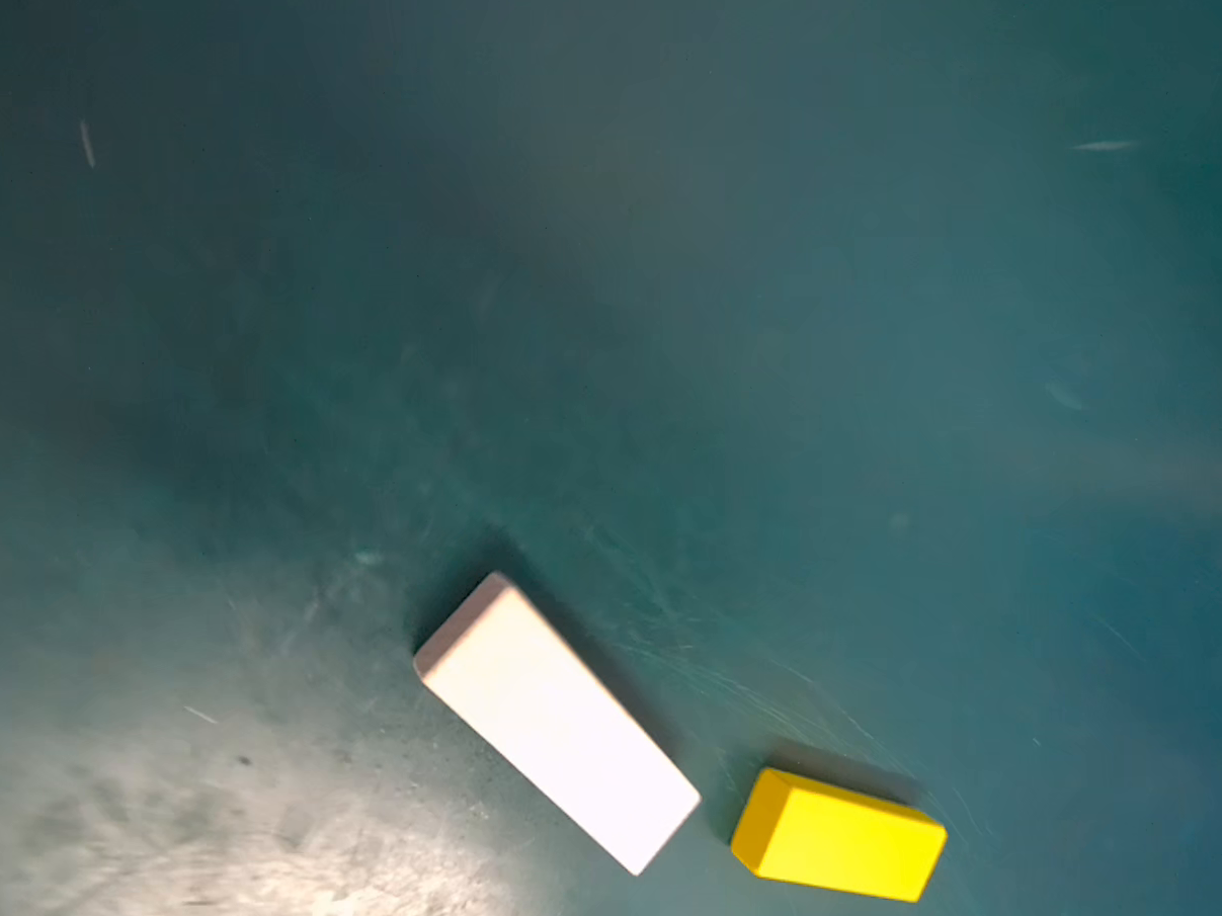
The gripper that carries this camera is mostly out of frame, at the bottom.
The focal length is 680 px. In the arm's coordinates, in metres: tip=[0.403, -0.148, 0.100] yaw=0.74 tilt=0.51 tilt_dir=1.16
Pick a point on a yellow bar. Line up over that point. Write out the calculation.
Yellow bar: pixel (834, 838)
Going straight down, the gripper lands at: (455, 693)
Error right in the picture ≈ 0.125 m
Error up in the picture ≈ -0.080 m
Picture right, in the arm's axes = (cos(yaw), sin(yaw)) = (cos(0.74), sin(0.74)) = (0.738, 0.674)
Picture up, in the arm's axes = (-sin(yaw), cos(yaw)) = (-0.674, 0.738)
Move = error right * picture right + error up * picture up = 0.125 * (0.738, 0.674) + (-0.080) * (-0.674, 0.738) = (0.146, 0.025) m
New position = tip + move = (0.403, -0.148) + (0.146, 0.025) = (0.549, -0.123) m
Length of the move = sqrt(0.146^2 + 0.025^2) = 0.148 m
Lined up to begin with (within 0.02 m)? 0.148 >= 0.02, so no
